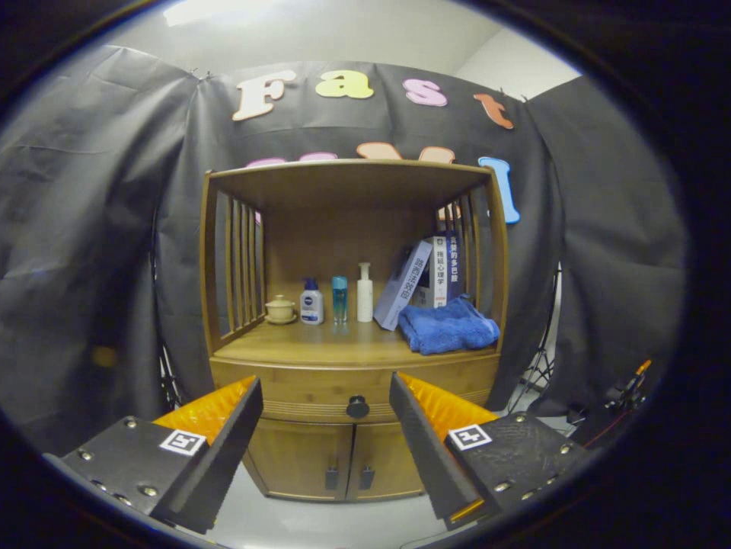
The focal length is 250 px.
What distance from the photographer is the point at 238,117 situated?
850 millimetres

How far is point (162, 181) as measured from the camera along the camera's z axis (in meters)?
0.668

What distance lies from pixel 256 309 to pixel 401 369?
1.574ft

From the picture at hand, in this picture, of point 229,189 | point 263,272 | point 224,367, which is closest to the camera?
point 224,367

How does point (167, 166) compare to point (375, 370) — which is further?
point (167, 166)

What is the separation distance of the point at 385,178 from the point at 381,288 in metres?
0.433

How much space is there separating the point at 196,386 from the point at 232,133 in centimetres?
129.0

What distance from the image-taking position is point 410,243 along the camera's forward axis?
85.0 centimetres

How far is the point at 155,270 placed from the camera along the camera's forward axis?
0.659 m

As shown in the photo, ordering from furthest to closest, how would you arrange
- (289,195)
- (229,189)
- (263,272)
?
(263,272), (289,195), (229,189)

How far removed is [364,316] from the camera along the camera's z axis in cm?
78.3

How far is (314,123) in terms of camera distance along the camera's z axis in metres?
0.885

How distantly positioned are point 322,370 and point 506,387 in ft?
4.124

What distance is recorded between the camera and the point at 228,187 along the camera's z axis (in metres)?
0.492

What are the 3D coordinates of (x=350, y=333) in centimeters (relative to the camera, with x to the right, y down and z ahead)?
(-3.6, 17.5, 63.0)

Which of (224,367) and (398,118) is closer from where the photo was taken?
(224,367)

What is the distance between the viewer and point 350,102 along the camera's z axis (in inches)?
35.38

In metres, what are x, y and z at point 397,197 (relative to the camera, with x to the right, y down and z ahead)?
(0.101, -0.258, 0.705)

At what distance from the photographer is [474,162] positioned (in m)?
0.956

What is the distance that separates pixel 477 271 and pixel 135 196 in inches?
42.77

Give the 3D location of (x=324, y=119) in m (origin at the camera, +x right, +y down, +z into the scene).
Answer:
(-0.145, -0.787, 0.889)

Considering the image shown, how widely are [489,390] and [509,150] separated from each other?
1234 mm

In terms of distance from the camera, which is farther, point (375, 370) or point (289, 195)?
point (289, 195)
